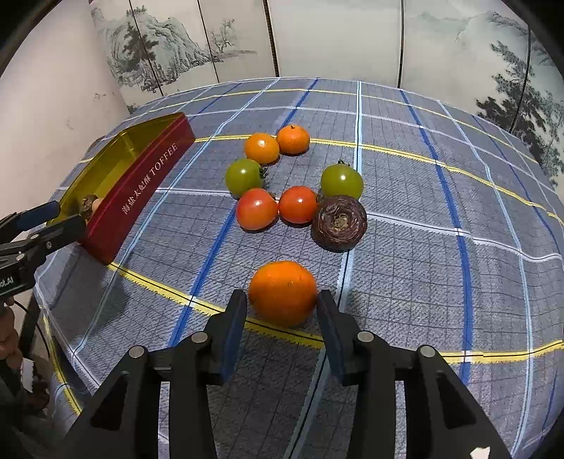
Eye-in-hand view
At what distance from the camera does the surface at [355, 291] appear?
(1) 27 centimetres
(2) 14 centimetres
2

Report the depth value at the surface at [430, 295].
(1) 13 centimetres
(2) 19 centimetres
1

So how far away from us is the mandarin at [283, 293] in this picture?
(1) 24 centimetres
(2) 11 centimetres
2

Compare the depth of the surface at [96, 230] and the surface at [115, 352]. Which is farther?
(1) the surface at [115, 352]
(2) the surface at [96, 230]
2

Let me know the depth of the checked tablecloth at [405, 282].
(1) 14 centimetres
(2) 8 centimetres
1

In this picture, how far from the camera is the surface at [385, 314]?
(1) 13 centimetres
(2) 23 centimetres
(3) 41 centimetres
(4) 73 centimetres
1

